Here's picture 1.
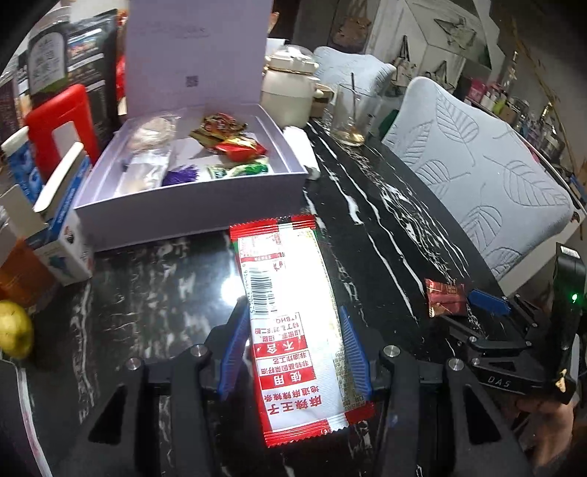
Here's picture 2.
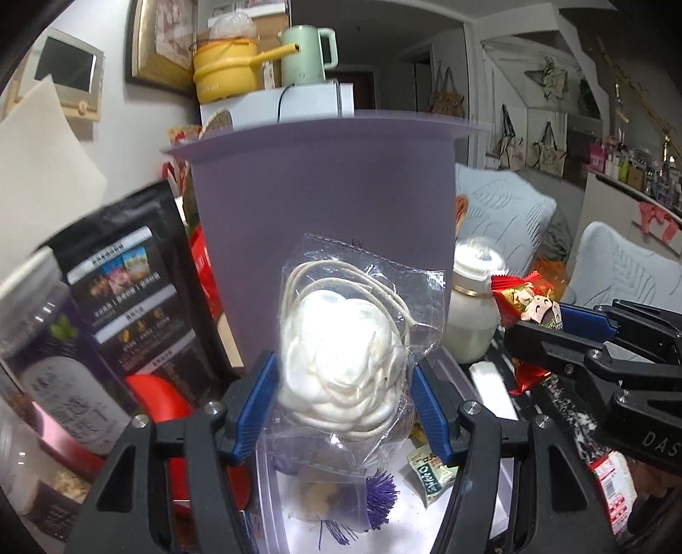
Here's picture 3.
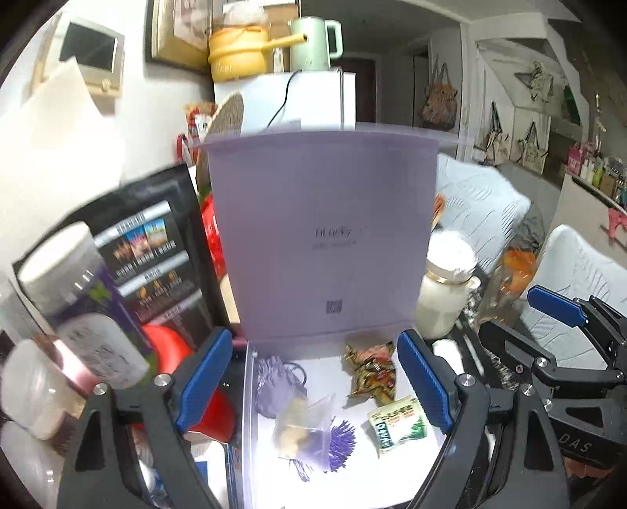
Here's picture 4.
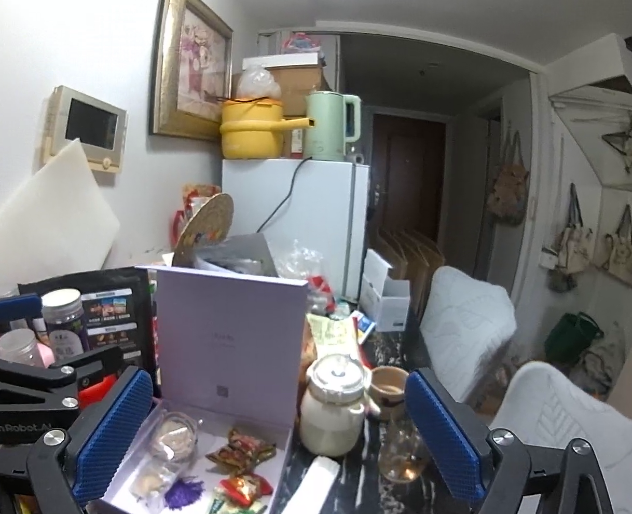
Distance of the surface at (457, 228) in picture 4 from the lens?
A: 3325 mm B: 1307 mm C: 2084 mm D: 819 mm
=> A
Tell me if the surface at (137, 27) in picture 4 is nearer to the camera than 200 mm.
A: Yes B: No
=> B
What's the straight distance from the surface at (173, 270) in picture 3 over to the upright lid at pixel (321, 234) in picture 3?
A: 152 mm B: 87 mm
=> A
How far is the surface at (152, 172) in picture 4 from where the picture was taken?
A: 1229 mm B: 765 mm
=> B
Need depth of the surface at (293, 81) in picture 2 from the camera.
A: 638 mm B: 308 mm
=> A
